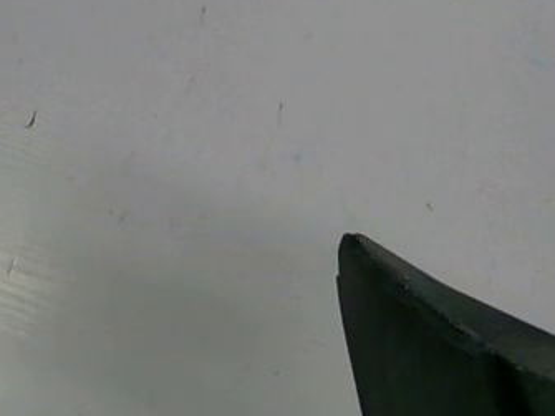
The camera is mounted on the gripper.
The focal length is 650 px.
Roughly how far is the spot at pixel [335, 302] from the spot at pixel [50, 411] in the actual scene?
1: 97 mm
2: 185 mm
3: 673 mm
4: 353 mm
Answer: 2
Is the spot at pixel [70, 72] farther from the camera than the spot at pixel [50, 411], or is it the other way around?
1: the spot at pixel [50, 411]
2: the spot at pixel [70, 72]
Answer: 2
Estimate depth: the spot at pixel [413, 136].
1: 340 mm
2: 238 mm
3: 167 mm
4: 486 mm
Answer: 4
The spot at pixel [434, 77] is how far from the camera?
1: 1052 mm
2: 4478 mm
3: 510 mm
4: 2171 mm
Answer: 3
